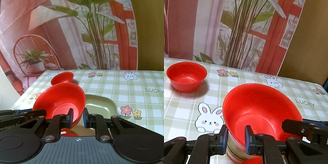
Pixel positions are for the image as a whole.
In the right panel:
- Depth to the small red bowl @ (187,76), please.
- From where the picture was taken, the small red bowl @ (187,76) is about 39.2 centimetres away.
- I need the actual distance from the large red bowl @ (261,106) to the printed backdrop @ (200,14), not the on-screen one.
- From the large red bowl @ (261,106) to the printed backdrop @ (200,14) it is 38.3 centimetres.
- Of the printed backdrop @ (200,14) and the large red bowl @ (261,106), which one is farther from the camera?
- Of the large red bowl @ (261,106) and the printed backdrop @ (200,14), the camera is farther from the printed backdrop.
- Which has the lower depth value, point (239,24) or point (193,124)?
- Of point (239,24) and point (193,124), the lower depth value goes to point (193,124).
